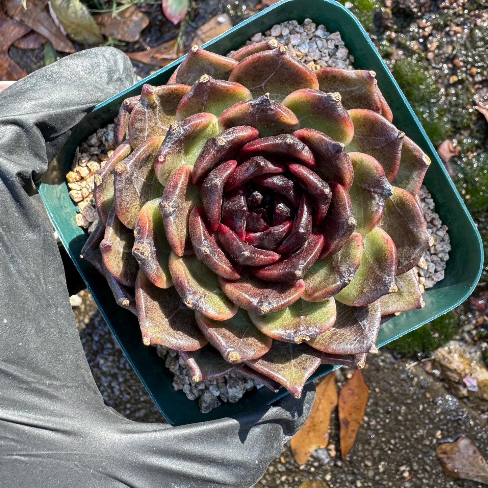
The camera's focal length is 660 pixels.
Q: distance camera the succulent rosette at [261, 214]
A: 21.1 cm
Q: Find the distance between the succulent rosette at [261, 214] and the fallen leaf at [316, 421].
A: 14.8 cm
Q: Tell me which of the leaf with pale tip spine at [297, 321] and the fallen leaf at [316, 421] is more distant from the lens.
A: The fallen leaf
